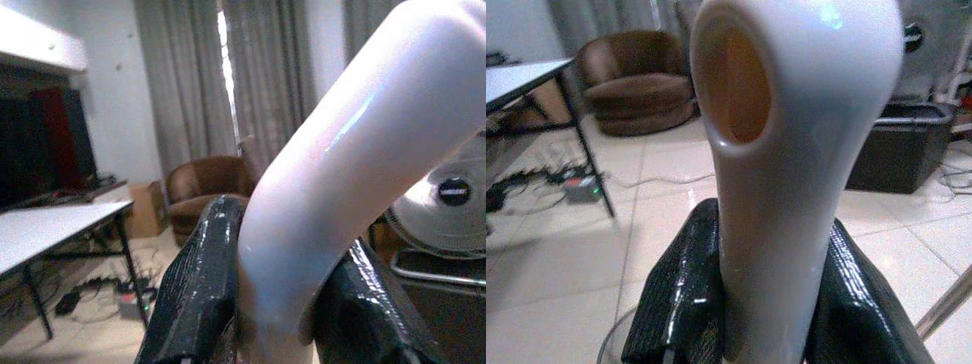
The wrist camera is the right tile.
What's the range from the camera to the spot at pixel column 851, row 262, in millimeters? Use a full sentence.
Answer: From the lens, the spot at pixel column 851, row 262 is about 61 mm away.
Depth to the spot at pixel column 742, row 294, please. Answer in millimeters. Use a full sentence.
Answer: The distance between the lens and the spot at pixel column 742, row 294 is 60 mm.
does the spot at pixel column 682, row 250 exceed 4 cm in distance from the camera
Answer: Yep.
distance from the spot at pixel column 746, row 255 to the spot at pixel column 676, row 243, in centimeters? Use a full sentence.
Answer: The actual distance between the spot at pixel column 746, row 255 and the spot at pixel column 676, row 243 is close to 1.8 cm.
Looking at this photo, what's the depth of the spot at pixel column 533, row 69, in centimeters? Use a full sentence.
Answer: The distance between the lens and the spot at pixel column 533, row 69 is 90.3 cm.
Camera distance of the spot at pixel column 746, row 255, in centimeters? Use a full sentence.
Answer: The camera is separated from the spot at pixel column 746, row 255 by 5.6 cm.
